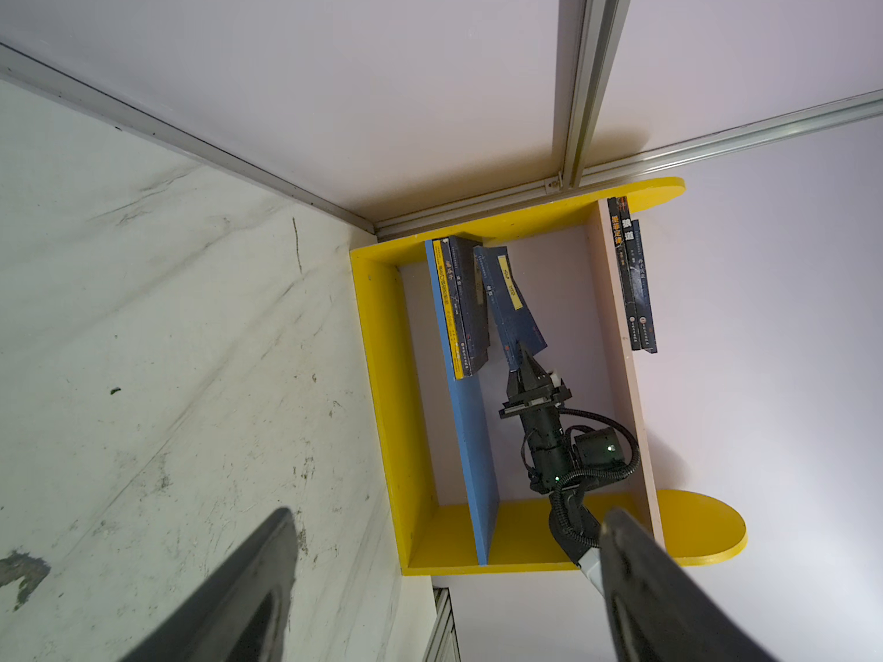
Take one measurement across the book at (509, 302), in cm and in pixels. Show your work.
Actual size: about 16.8 cm
Opposite edges: (492, 247), (524, 348)
Apparent size = sqrt((524 - 492)^2 + (348 - 247)^2) = 106 px
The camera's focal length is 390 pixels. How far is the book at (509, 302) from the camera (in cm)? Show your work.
Depth = focal length * actual size / apparent size = 390 * 16.8 / 106 = 61.8 cm
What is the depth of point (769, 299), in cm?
68.9
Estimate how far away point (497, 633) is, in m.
0.819
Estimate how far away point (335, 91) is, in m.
0.378
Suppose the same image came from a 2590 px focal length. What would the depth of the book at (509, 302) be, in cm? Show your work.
Depth = focal length * actual size / apparent size = 2590 * 16.8 / 106 = 410.5 cm
